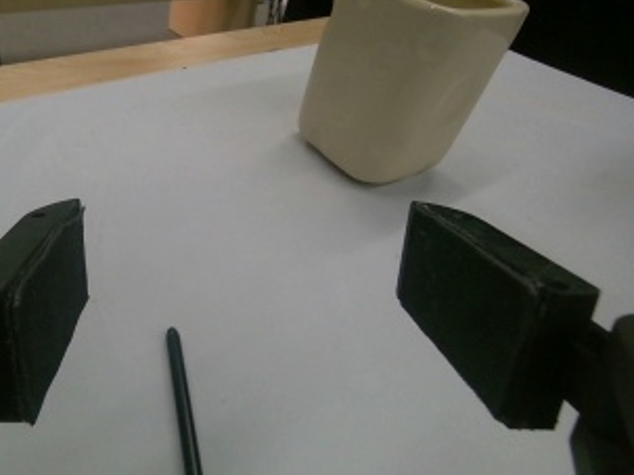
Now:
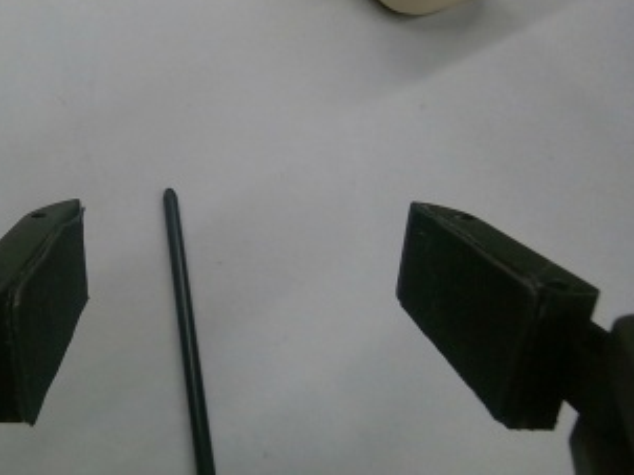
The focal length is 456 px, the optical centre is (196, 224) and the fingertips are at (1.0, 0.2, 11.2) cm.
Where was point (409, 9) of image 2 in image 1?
[371, 177]
